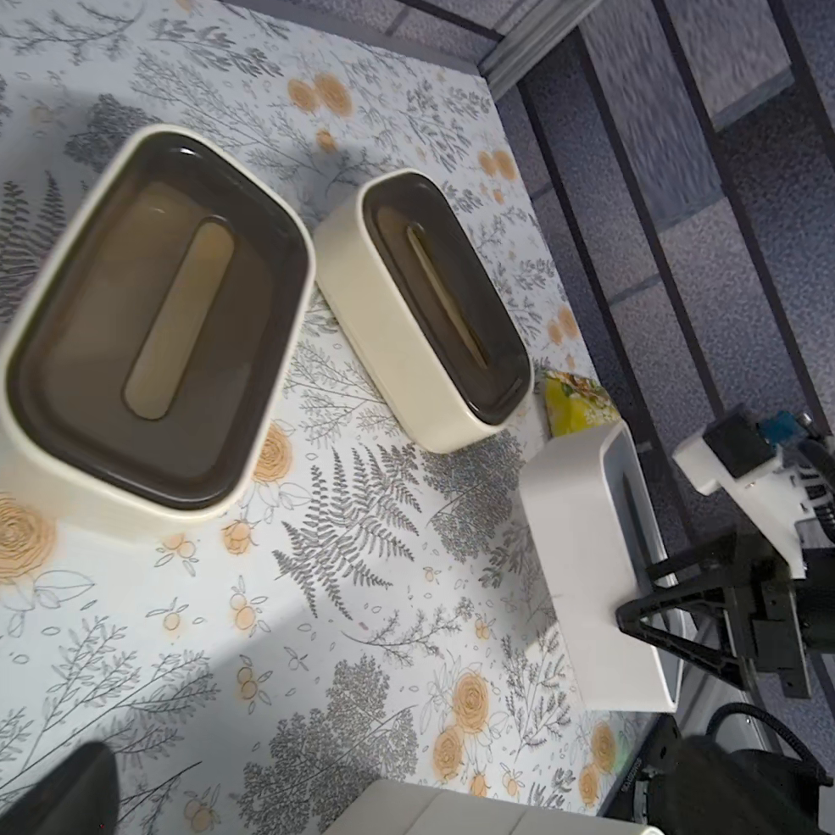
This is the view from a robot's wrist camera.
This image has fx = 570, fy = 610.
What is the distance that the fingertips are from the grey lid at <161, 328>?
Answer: Approximately 24 centimetres
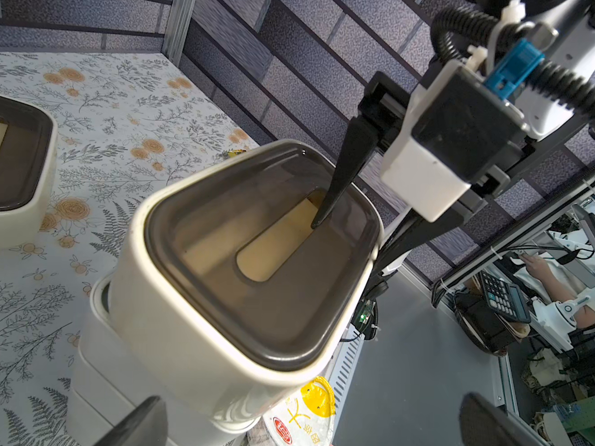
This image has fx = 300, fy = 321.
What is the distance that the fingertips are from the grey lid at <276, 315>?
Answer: Approximately 6 centimetres
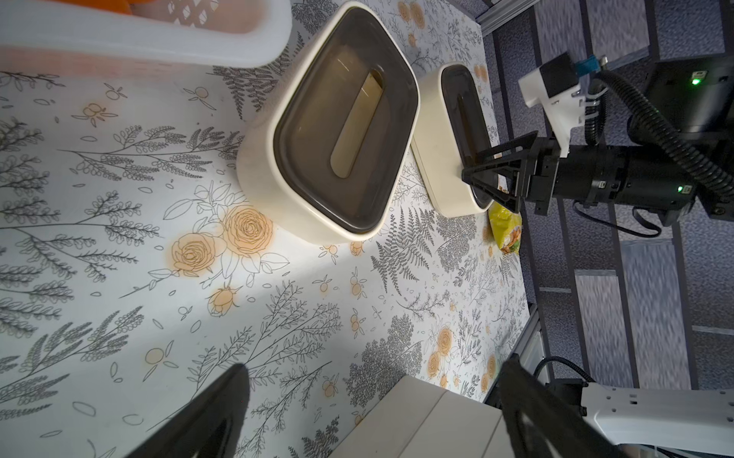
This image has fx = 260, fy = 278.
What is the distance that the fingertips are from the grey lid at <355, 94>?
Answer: Approximately 20 centimetres
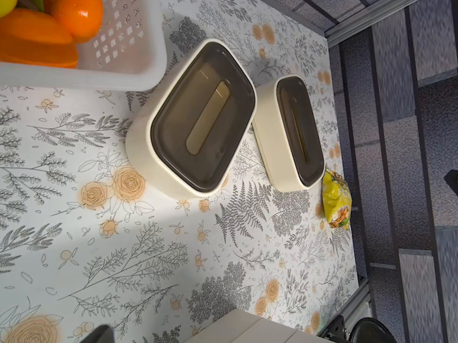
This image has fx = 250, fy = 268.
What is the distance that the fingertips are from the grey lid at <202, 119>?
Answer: Approximately 26 centimetres
